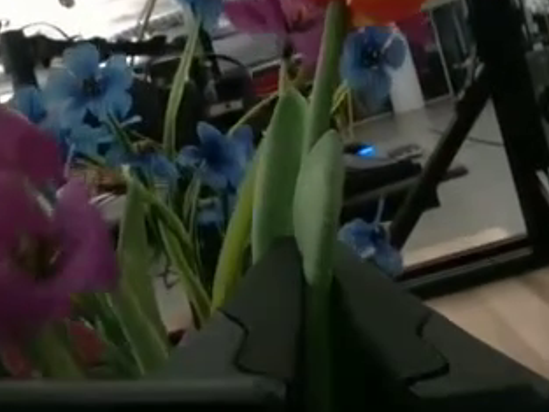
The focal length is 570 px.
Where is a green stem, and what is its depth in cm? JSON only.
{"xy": [335, 28], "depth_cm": 10.5}
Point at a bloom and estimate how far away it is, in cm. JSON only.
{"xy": [376, 55], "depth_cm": 24.5}
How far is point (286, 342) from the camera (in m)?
0.066
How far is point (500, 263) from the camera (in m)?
0.666
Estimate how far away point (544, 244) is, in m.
0.650
